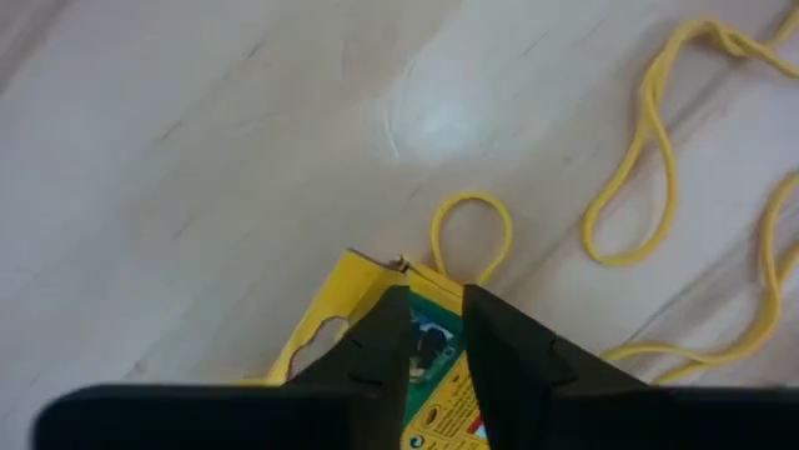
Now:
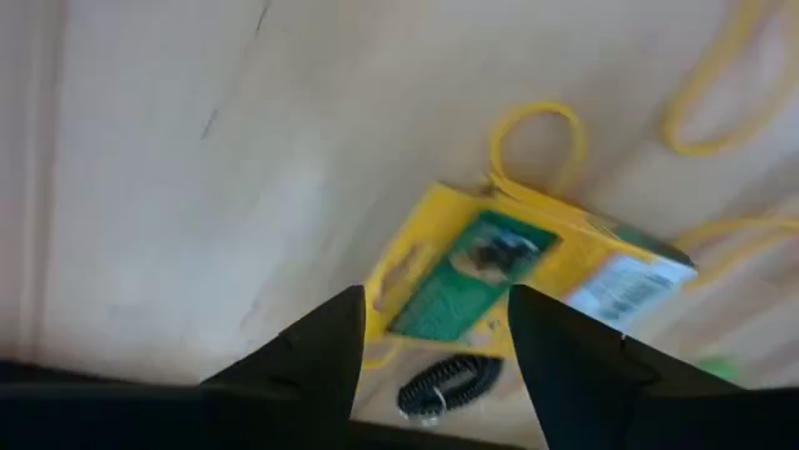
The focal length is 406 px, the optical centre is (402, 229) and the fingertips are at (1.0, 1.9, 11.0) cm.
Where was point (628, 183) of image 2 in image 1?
[553, 288]
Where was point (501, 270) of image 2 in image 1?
[420, 365]
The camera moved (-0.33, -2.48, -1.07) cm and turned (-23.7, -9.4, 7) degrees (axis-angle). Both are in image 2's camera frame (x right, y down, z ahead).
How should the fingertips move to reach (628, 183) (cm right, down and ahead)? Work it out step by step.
Match in image 1: (553, 288)
Lens distortion: small
With the camera's turn undone = (553, 288) rotated by (23.7, 9.4, -7) degrees = (639, 89)
Disparity in y = 89 - 183 = -94 px
Pixels from centre = 89 - 229 = -140 px
Depth = (focal length * move down - pixels from centre * move ahead) / disparity = (406 * (-2.48) - (-140) * (-1.07)) / (-94) = (-1006.88 - 149.8) / (-94) = -1156.68 / (-94) = 12.3 cm
Right of the camera = (x - centre x) * depth / focal length = (628 - 402) * 12.3 / 406 = 6.8 cm
Down from the camera = (y - centre y) * depth / focal length = (183 - 229) * 12.3 / 406 = -1.4 cm
From the fingertips = (right, down, depth) - fingertips = (6.8, -1.4, 12.3) - (1.0, 1.9, 11.0) = (5.8, -3.3, 1.3) cm
Between the fingers? no
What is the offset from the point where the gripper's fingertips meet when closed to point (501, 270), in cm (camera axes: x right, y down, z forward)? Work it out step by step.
Match in image 1: (420, 365)
Lens distortion: small
With the camera's turn undone = (420, 365) rotated by (23.7, 9.4, -7) degrees = (492, 186)
Disparity in y = 186 - 270 = -84 px
Pixels from centre = 186 - 229 = -43 px
Depth = (focal length * move down - pixels from centre * move ahead) / disparity = (406 * (-2.48) - (-43) * (-1.07)) / (-84) = (-1006.88 - 46.01) / (-84) = -1052.89 / (-84) = 12.5 cm
Right of the camera = (x - centre x) * depth / focal length = (501 - 402) * 12.5 / 406 = 3.0 cm
Down from the camera = (y - centre y) * depth / focal length = (270 - 229) * 12.5 / 406 = 1.3 cm
From the fingertips = (right, down, depth) - fingertips = (3.0, 1.3, 12.5) - (1.0, 1.9, 11.0) = (2.0, -0.6, 1.5) cm
Between the fingers? no
